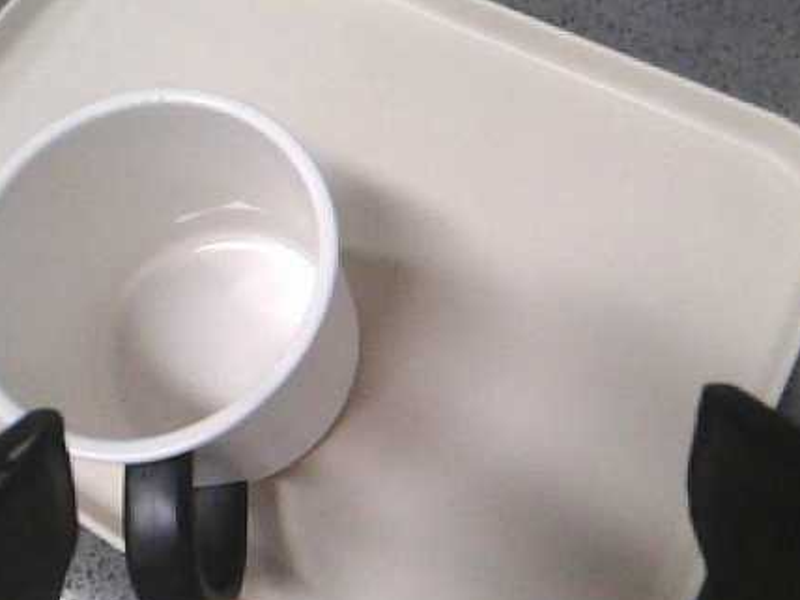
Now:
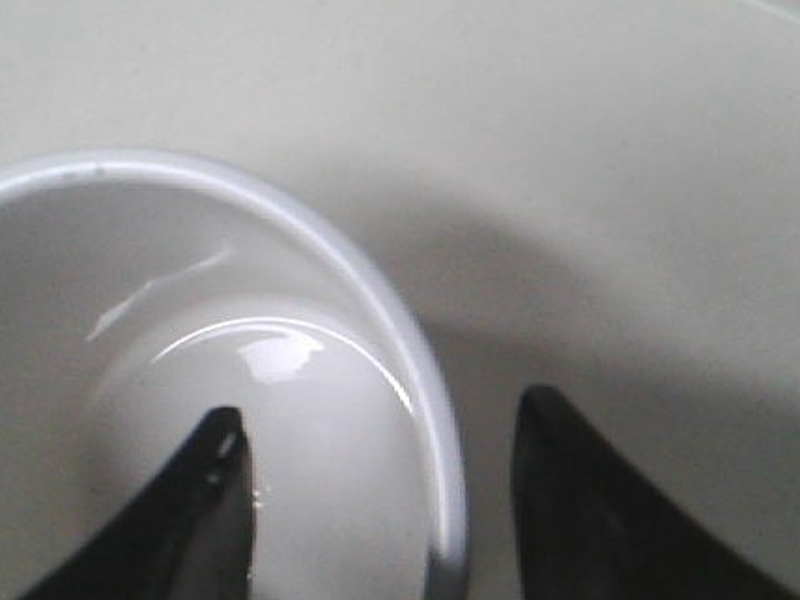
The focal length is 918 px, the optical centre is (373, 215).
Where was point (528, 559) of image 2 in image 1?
on the gripper
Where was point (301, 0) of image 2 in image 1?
[271, 58]
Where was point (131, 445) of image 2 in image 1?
[148, 323]
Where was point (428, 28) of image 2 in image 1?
[350, 76]
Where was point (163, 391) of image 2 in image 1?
[170, 291]
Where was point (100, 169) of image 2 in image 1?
[163, 97]
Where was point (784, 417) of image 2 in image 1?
[554, 301]
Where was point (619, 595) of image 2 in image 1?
on the gripper
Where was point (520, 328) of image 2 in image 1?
[399, 251]
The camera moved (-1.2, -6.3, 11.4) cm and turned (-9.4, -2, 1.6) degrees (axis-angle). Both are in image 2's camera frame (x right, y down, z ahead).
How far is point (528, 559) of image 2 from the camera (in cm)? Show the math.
In image 1: it moves with the camera, so can't triangulate
Depth by eye ≈ 10.8 cm
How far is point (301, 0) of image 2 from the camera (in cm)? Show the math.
In image 1: (271, 58)
Lens distortion: small
With the camera's turn undone = (271, 58) rotated by (9.4, 2, -1.6) degrees = (293, -99)
Disparity in y = -99 − 0 = -99 px
Pixels from centre = -99 − 215 = -314 px
Depth = (focal length × move down − pixels from centre × move ahead) / disparity = (918 × (-6.3) − (-314) × 11.4) / (-99) = (-5783.4 − (-3579.6)) / (-99) = -2203.8 / (-99) = 22.3 cm
